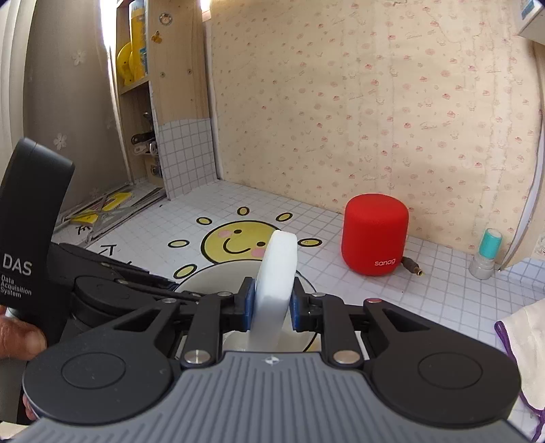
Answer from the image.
Depth of the point at (274,186) from the viewer?
(A) 30.2 inches
(B) 19.9 inches
Answer: (B)
Give the 3D distance separating the point at (136,291) and the white sponge near (278,269).
(A) 1.1 inches
(B) 1.9 inches
(C) 3.2 inches
Answer: (C)
Has the white sponge near (278,269) got more than 2 inches of space between it and the camera?
(A) No
(B) Yes
Answer: (B)
